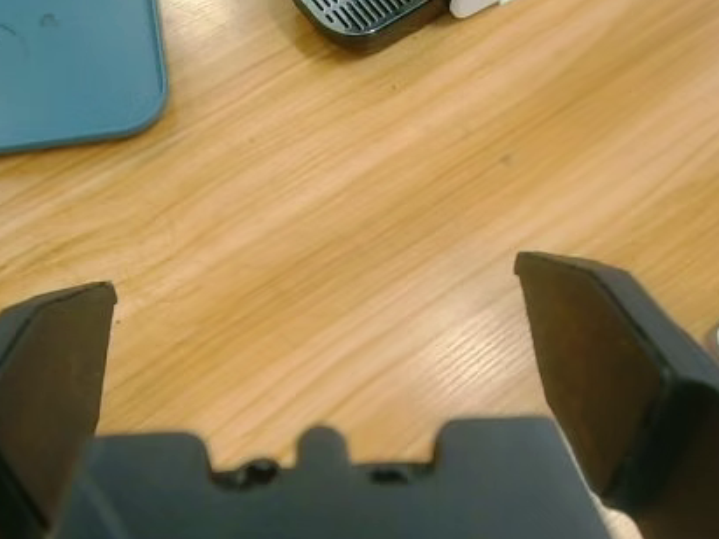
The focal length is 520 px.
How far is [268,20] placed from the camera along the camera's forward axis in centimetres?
39.4

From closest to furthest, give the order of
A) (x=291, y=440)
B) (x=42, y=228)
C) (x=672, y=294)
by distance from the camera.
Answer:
1. (x=291, y=440)
2. (x=42, y=228)
3. (x=672, y=294)

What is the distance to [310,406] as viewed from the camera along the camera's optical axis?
30.0 centimetres

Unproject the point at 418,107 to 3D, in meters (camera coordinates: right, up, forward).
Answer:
(0.041, 0.112, 0.384)

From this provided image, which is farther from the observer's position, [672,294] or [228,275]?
[672,294]

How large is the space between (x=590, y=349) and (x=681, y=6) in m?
0.462

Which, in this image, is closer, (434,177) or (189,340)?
(189,340)

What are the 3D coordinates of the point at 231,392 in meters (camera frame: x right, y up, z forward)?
(-0.076, -0.073, 0.297)

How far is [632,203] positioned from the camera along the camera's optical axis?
1.237 feet

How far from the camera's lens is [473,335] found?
32.9cm

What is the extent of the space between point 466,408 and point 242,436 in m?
0.135

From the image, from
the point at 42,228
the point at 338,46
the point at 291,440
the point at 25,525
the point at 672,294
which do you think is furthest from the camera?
the point at 338,46

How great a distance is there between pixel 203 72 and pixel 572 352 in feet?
1.136

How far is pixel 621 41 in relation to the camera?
426 mm

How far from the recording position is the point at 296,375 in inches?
12.04

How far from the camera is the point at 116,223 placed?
324mm

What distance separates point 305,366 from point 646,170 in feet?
0.896

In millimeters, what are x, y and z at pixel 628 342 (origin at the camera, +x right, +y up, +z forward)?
(41, -11, 83)

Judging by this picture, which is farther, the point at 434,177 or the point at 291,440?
the point at 434,177

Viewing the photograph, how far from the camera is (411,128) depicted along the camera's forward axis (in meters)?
0.377

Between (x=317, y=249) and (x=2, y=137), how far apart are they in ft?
0.728

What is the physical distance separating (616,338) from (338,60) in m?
0.347

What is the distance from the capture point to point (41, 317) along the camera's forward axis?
8.5cm
